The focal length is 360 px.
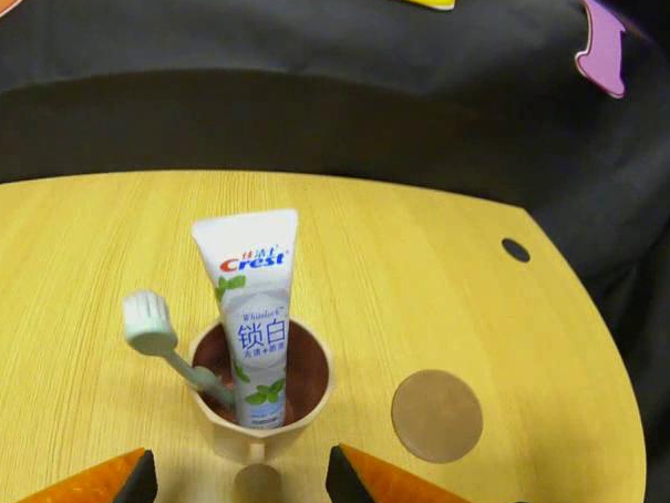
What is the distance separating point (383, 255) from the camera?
401mm

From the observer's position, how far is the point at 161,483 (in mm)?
161

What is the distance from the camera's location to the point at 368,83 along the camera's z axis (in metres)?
0.40

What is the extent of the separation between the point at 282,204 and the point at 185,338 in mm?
239

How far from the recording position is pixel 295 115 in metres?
0.42

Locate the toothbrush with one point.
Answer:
(162, 339)

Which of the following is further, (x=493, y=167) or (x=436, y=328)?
(x=493, y=167)

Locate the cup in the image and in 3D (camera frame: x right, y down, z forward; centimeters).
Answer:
[259, 445], at (-3.2, 10.3, 14.0)

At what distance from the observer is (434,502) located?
0.287 ft

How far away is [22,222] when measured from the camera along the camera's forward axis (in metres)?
0.31

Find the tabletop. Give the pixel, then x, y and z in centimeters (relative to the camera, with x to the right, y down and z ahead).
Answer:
(7, 350), at (-26.9, 8.1, 18.9)

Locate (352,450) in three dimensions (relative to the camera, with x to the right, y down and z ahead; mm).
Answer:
(12, 95, 131)

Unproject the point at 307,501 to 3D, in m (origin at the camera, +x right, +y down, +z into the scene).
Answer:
(-0.008, 0.185, 0.180)

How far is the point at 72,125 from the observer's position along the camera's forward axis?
339 millimetres

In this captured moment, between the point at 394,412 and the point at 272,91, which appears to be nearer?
the point at 394,412

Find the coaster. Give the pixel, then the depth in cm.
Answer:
[436, 416], 25.7 cm

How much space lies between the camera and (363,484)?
0.335 feet

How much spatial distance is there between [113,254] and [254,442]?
0.27 m

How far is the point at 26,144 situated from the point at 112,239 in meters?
0.23

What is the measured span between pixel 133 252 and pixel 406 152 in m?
0.39

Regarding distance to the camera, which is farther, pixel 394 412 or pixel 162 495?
pixel 394 412
